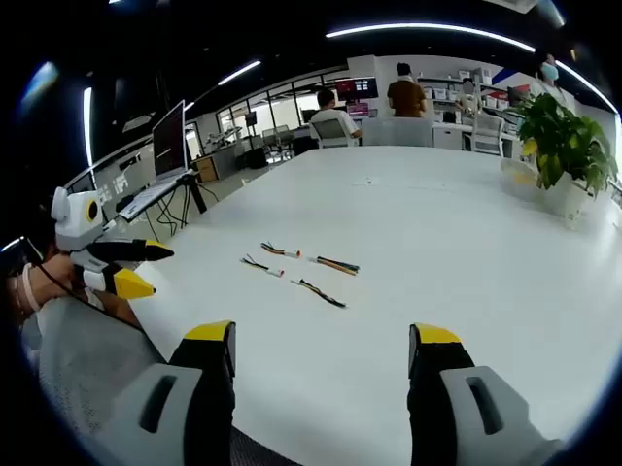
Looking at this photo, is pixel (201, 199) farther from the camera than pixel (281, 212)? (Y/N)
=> Y
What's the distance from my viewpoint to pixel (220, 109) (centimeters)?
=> 516.3
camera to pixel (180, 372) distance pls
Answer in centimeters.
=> 5.1
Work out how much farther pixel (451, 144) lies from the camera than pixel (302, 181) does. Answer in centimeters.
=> 157.4
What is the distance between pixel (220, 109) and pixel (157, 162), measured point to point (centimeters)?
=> 646.6
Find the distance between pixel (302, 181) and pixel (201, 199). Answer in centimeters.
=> 44.2
